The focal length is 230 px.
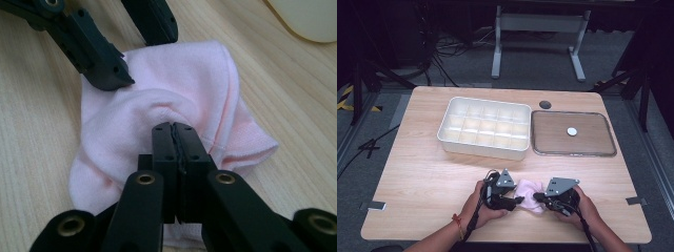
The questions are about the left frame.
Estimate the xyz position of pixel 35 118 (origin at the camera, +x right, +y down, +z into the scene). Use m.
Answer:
(-0.071, -0.004, 0.117)

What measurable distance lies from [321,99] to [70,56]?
152 mm

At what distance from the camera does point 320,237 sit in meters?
0.051

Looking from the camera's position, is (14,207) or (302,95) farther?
(302,95)

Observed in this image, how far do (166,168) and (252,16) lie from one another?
0.530 ft

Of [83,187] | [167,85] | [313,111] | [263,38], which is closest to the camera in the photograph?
[83,187]

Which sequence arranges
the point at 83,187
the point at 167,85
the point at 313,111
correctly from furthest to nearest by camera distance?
the point at 313,111 → the point at 167,85 → the point at 83,187

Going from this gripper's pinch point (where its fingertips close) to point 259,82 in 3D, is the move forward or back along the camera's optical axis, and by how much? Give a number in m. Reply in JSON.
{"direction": "forward", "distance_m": 0.038}

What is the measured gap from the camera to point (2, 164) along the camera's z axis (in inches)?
4.09

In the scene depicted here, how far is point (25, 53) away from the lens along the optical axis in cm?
13.4

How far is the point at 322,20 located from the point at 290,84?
0.047m

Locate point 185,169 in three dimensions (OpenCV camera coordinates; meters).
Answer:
(0.005, 0.013, 0.068)

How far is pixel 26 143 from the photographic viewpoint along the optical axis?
0.362ft

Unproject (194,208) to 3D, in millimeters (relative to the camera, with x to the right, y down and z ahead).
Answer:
(7, 24, 68)

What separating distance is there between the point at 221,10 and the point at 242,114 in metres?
0.110

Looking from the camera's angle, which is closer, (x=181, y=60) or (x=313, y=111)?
(x=181, y=60)

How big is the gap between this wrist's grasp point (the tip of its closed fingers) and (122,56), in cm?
4.9

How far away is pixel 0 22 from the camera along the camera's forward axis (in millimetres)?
142

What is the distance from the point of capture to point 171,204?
0.224 feet

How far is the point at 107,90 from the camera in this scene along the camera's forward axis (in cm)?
11.2

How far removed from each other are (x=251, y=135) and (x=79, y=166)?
7.5 centimetres

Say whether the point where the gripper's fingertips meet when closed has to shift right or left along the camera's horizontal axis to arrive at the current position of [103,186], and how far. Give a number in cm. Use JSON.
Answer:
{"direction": "left", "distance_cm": 2.6}

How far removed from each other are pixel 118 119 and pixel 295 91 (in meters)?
0.119

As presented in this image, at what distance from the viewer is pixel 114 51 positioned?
0.110 m

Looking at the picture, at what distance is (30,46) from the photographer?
136 millimetres

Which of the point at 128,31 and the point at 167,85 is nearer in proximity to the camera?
the point at 167,85

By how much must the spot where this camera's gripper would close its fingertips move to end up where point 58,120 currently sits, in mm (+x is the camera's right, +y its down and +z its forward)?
(-59, -10, 6)
